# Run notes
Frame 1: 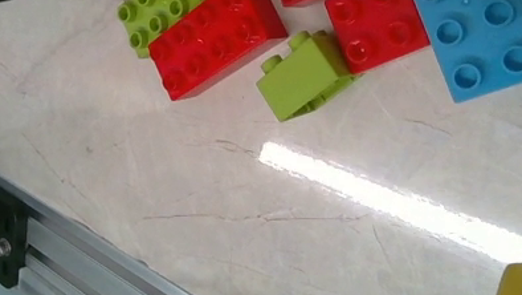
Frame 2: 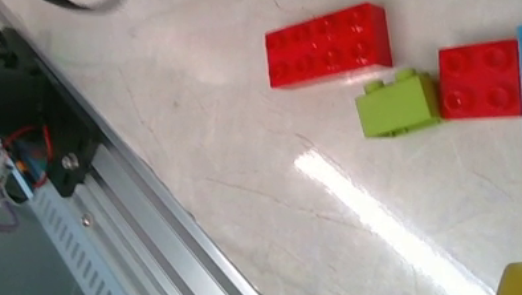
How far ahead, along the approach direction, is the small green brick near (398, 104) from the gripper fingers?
Roughly 133 mm
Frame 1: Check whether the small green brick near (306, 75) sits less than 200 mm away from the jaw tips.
Yes
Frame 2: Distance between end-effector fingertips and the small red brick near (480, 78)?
Roughly 166 mm
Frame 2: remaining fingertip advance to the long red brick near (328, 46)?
Roughly 182 mm
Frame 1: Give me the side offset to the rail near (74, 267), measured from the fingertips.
Left: 106 mm
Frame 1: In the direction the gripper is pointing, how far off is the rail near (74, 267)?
Roughly 196 mm
